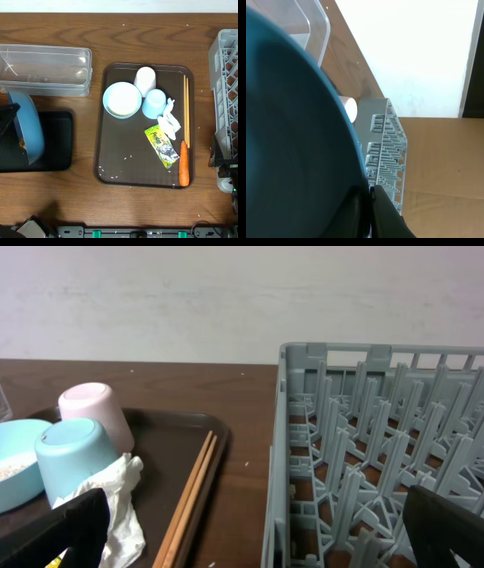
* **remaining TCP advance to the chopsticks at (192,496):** 0.156 m
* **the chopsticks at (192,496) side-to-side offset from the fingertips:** 0.066 m to the left
